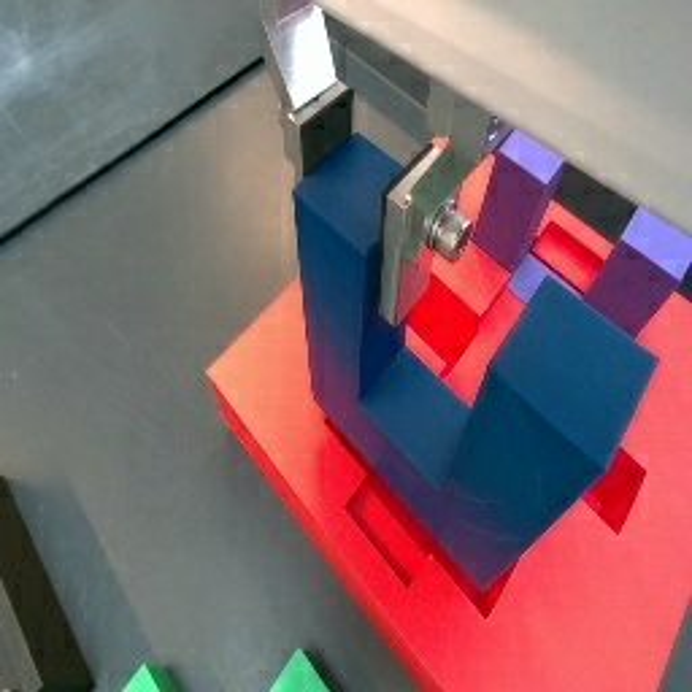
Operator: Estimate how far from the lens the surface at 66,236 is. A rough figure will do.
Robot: approx. 343mm
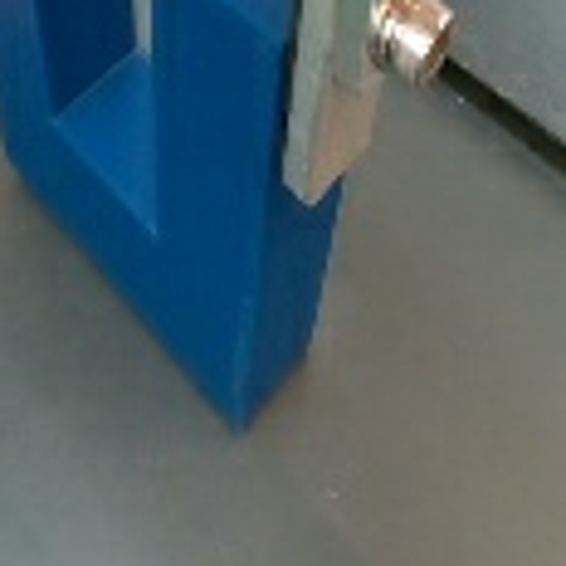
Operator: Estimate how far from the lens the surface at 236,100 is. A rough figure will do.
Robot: approx. 143mm
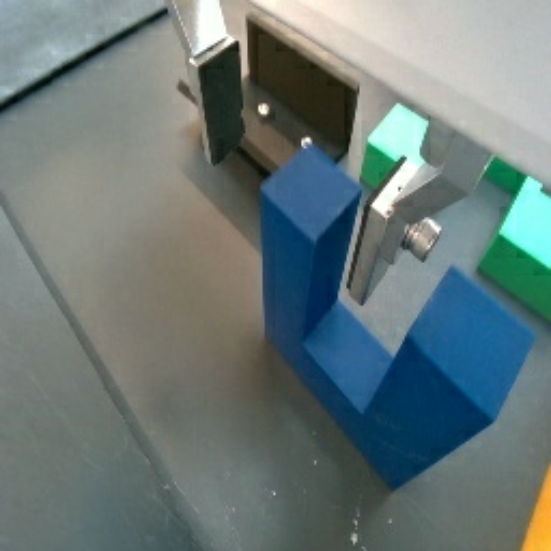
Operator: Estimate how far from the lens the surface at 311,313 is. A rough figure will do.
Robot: approx. 164mm
